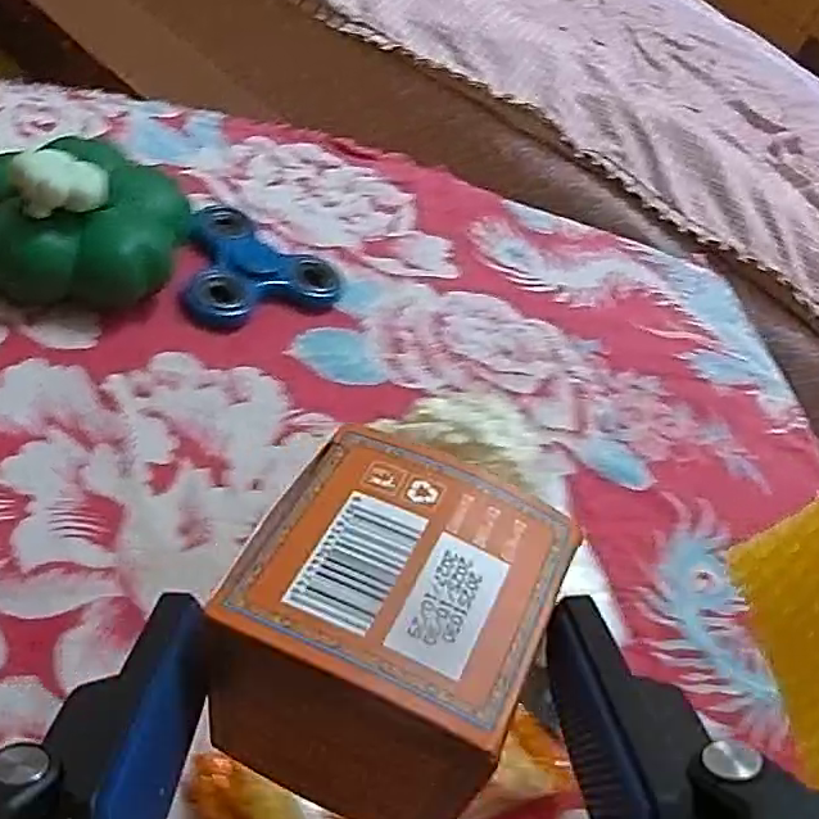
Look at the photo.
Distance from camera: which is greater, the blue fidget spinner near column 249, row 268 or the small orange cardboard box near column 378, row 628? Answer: the blue fidget spinner
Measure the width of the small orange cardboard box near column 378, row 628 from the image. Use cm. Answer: 4.3 cm
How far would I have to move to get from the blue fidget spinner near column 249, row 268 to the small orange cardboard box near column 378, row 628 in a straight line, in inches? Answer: 9.3 in
